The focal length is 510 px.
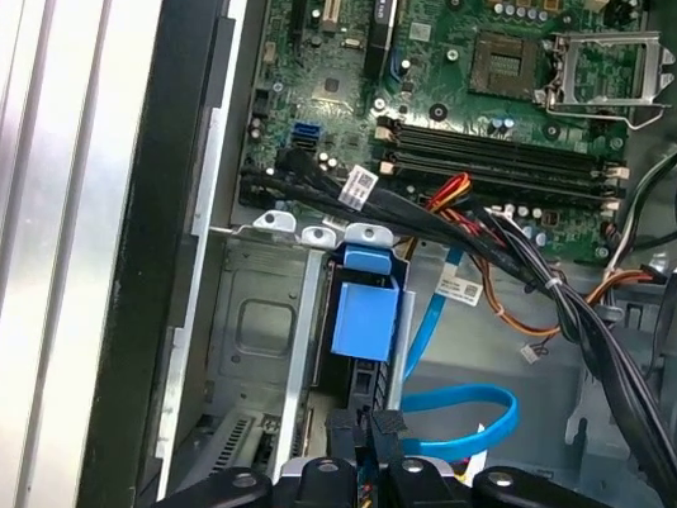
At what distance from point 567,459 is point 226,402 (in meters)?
0.231

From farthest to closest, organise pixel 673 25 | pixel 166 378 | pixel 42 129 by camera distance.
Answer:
pixel 42 129, pixel 673 25, pixel 166 378

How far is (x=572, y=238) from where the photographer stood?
1.077 feet

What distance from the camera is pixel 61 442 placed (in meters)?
0.337

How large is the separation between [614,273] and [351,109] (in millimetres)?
193

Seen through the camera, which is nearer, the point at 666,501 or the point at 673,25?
the point at 666,501

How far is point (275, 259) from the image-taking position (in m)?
0.335

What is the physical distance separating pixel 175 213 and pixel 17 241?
0.239m

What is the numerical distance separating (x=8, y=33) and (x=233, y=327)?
0.255 metres

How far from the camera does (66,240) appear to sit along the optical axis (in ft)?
1.106

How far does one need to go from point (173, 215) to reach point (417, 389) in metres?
0.232

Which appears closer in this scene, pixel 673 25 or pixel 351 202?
pixel 351 202

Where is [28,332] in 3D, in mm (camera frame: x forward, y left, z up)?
(336, 210, -53)

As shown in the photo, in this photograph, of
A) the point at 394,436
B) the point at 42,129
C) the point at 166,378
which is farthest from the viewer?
the point at 42,129

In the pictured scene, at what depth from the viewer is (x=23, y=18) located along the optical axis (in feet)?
1.098

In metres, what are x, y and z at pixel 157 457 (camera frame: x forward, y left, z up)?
(0.171, 0.061, -0.069)

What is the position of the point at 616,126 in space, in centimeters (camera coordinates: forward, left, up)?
(32.7, -18.1, 8.4)

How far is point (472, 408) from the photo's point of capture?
0.343 metres

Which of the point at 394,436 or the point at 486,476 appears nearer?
the point at 486,476

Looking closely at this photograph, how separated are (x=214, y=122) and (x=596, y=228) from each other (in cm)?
26.4

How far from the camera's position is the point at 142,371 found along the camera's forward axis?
0.164 m

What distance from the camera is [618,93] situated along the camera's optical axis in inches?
12.85

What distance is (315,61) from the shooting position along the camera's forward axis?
32.3 centimetres
